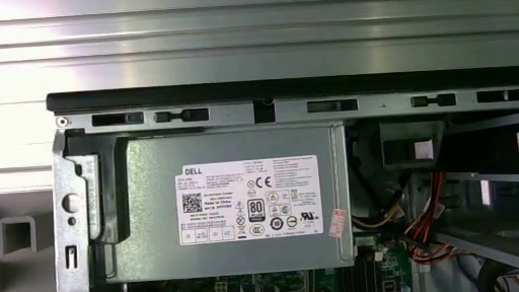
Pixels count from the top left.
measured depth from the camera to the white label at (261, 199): 9 inches.
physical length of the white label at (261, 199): 3 inches.
